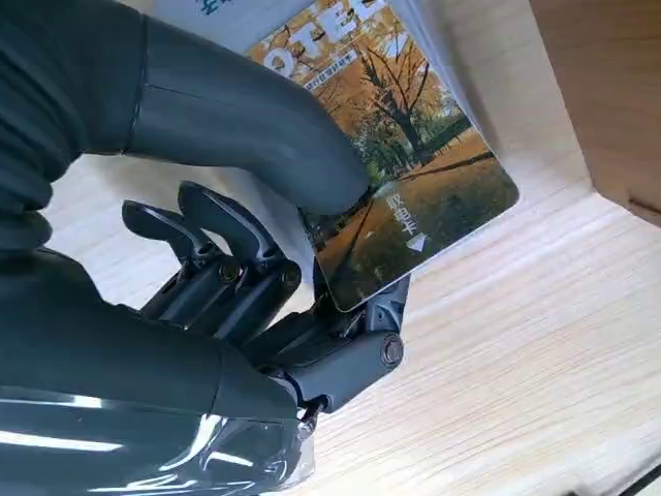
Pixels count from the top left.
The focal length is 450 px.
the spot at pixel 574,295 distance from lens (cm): 21.8
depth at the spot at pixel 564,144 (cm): 18.4
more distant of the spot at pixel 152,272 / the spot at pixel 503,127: spot at pixel 152,272
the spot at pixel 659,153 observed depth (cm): 13.5
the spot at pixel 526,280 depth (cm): 21.2
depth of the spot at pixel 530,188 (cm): 19.2
